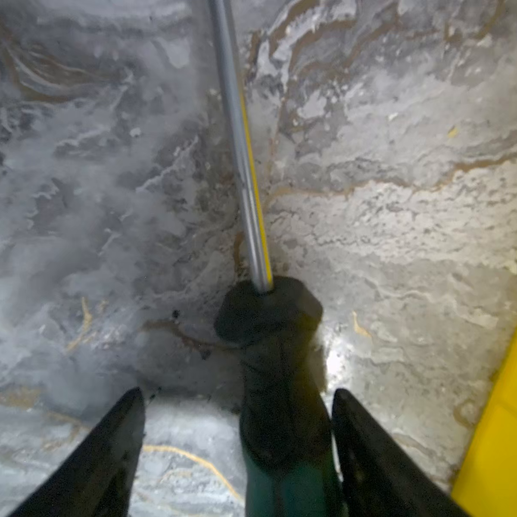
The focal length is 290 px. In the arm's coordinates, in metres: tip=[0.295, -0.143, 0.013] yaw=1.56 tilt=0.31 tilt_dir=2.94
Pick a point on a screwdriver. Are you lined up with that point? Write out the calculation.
Screwdriver: at (282, 480)
Where the gripper would land: (239, 413)
Error right in the image ≈ 0.010 m
Error up in the image ≈ 0.000 m
Image right, in the arm's axes = (cos(yaw), sin(yaw)) = (cos(1.56), sin(1.56)) = (0.011, 1.000)
Image up, in the arm's axes = (-sin(yaw), cos(yaw)) = (-1.000, 0.011)
Move = error right · image right + error up · image up = 0.010 · (0.011, 1.000) + 0.000 · (-1.000, 0.011) = (0.000, 0.010) m
Target = tip + move = (0.295, -0.143) + (0.000, 0.010) = (0.295, -0.133) m
Distance to move = √(0.000² + 0.010²) = 0.010 m
Lined up (within 0.02 m)? 0.010 < 0.02, so yes
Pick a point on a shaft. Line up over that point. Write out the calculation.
Shaft: at (256, 273)
Where the gripper would land: (239, 413)
Error right in the image ≈ 0.006 m
Error up in the image ≈ 0.044 m
Image right, in the arm's axes = (cos(yaw), sin(yaw)) = (cos(1.56), sin(1.56)) = (0.011, 1.000)
Image up, in the arm's axes = (-sin(yaw), cos(yaw)) = (-1.000, 0.011)
Move = error right · image right + error up · image up = 0.006 · (0.011, 1.000) + 0.044 · (-1.000, 0.011) = (-0.044, 0.006) m
Target = tip + move = (0.295, -0.143) + (-0.044, 0.006) = (0.251, -0.137) m
Distance to move = √((-0.044)² + 0.006²) = 0.044 m
Lined up before moving (within 0.02 m)? 0.044 ≥ 0.02, so no
